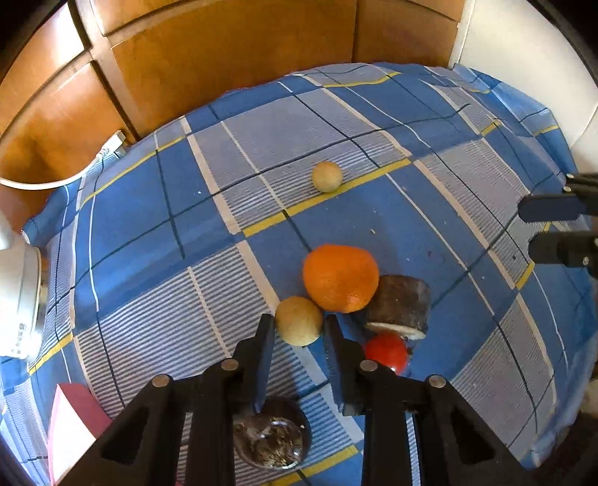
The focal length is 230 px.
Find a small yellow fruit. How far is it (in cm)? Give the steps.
Position in the image: (299, 320)
Endpoints: (299, 295), (299, 346)
Apparent span = 346 − 295 = 51 px
True span ≈ 2.7 cm
Distance from the camera = focal length × true span / apparent span = 230 × 2.7 / 51 = 12.2 cm
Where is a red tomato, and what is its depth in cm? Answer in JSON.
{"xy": [387, 351], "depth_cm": 10.3}
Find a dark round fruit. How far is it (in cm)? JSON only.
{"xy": [271, 437], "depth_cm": 8.5}
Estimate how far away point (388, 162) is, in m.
0.182
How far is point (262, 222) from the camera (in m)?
0.159
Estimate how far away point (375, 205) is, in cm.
16.4
